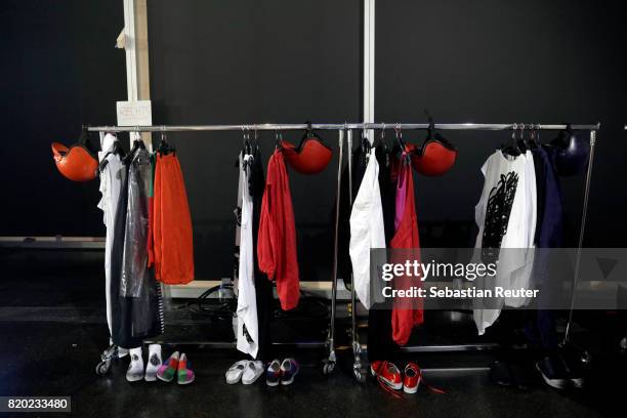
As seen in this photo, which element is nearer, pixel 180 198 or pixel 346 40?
pixel 180 198

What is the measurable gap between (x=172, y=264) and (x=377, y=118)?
6.33 feet

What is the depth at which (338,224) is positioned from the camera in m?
2.09

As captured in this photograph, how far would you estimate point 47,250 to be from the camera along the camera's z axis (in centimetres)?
476

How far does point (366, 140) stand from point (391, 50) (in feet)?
4.55

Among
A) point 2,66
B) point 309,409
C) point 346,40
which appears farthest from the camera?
point 2,66

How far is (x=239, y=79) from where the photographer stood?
3014mm

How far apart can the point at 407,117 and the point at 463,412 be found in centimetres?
209

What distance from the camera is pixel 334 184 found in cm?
312

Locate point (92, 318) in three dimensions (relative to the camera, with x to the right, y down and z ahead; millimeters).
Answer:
(-1728, 854, 2945)

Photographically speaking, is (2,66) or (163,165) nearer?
(163,165)

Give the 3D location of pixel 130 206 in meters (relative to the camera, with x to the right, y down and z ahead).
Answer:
(-0.95, -0.01, 1.96)

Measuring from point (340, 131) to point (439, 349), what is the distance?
1.43m

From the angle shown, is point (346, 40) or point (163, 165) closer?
point (163, 165)

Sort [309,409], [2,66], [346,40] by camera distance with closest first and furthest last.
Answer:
[309,409]
[346,40]
[2,66]

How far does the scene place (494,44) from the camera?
9.66 feet

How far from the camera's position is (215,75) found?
3014 mm

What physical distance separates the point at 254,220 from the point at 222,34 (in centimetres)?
183

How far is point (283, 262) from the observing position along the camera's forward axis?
6.36 ft

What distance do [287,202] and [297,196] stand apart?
121 centimetres

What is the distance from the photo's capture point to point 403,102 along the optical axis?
3.01m

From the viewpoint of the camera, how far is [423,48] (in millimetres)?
2955

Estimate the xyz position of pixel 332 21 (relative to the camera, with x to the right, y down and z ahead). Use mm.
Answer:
(148, -1470, 2943)
